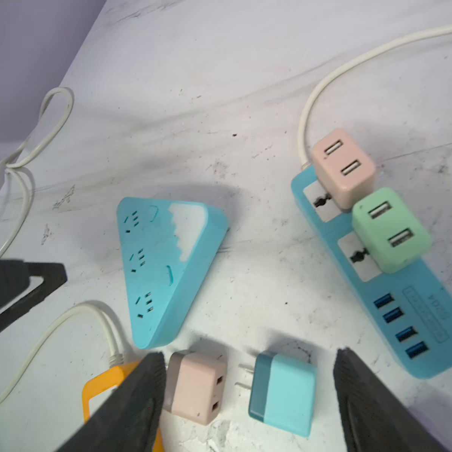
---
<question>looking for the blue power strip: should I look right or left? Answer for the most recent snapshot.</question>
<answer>right</answer>
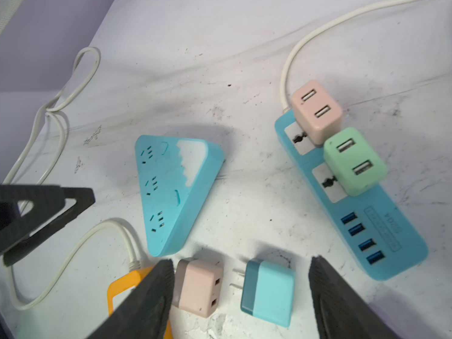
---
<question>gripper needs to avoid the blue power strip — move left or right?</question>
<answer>left</answer>
